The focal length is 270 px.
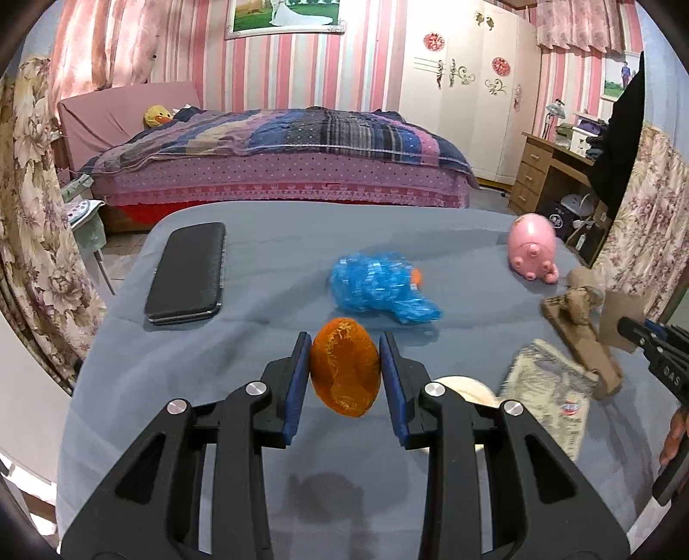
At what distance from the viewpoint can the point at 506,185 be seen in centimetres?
249.4

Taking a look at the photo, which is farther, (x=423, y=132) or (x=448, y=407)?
(x=423, y=132)

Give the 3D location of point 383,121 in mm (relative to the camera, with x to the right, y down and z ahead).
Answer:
(243, -933, 1423)

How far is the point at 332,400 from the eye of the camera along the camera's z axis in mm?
106

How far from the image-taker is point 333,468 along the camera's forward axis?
0.433 ft

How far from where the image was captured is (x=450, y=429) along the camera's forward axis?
56 millimetres

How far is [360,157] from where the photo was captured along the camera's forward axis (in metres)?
1.05

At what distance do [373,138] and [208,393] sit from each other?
1.14 metres

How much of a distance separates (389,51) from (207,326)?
3215 mm

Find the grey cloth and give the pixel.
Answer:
[240,366]

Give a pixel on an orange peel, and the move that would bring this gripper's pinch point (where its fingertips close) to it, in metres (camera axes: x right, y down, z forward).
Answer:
(345, 373), offset (0.001, 0.006, -0.025)

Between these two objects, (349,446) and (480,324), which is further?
(480,324)

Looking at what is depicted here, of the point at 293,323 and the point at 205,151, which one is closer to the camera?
the point at 293,323

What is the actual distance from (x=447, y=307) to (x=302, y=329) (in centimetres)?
14.4

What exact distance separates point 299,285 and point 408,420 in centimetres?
20.2

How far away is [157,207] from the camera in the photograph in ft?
3.65

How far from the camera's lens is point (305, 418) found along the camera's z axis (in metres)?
0.16

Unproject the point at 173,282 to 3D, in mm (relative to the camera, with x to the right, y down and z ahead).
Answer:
(-173, 8, 230)

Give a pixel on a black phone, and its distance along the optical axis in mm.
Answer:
(187, 274), 242 mm

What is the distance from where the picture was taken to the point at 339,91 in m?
2.45
